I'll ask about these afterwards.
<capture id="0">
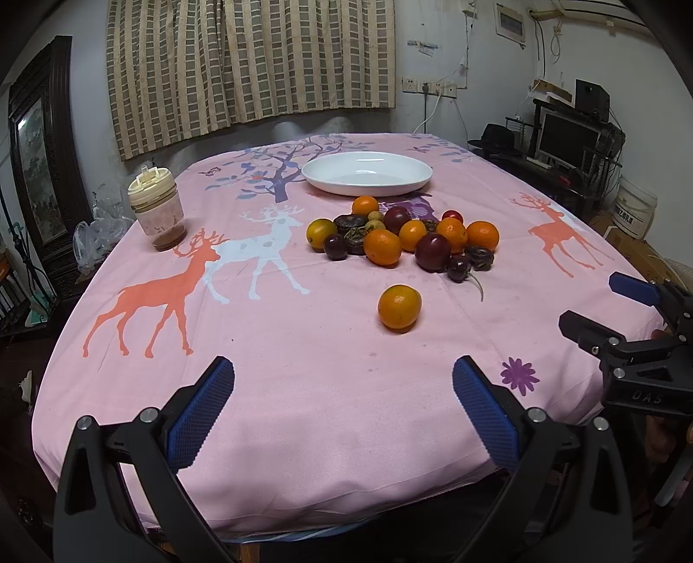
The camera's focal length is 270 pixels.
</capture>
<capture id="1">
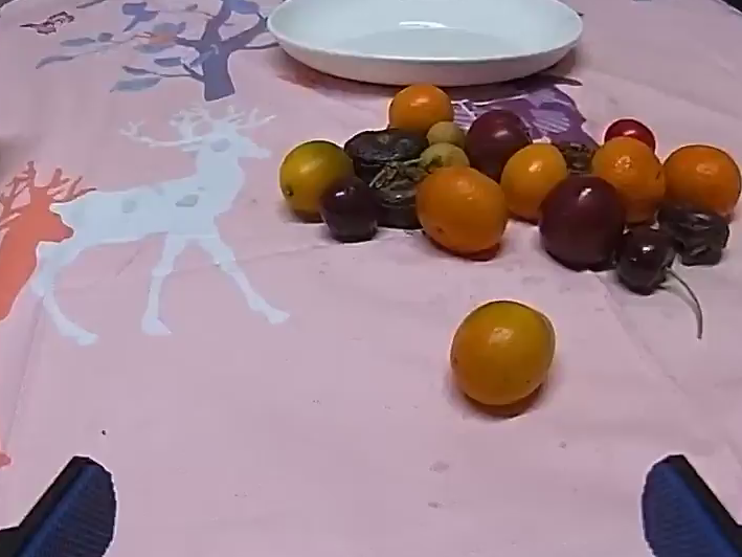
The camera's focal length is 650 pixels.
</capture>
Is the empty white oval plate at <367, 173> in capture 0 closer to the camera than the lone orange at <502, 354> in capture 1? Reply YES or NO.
NO
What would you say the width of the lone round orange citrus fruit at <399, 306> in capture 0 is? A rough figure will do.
36 millimetres
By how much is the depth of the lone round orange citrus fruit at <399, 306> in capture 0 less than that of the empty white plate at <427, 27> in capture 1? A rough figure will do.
331 millimetres
